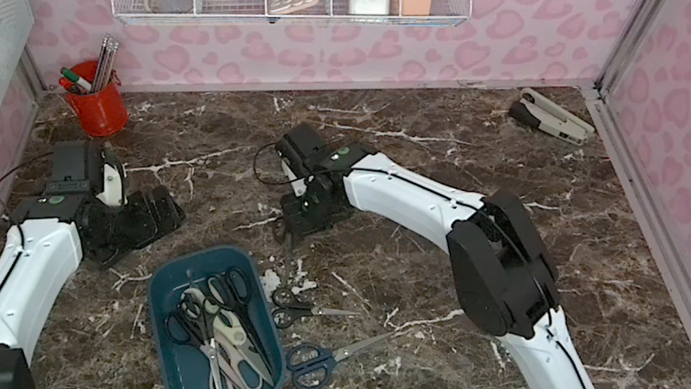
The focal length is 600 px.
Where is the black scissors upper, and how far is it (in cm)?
(230, 289), 92.9 cm
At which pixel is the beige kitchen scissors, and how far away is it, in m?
(221, 319), 0.900 m
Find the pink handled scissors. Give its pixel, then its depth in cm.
(246, 375), 85.7 cm
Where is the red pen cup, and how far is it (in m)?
(100, 110), 1.161 m
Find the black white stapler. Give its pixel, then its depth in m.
(532, 109), 1.163 m
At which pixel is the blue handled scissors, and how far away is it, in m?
(308, 364), 0.866 m
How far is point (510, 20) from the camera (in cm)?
115.7
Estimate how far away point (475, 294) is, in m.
0.608
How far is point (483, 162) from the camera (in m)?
1.113
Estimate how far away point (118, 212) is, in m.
0.761
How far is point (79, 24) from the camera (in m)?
1.154
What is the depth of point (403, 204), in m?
0.679
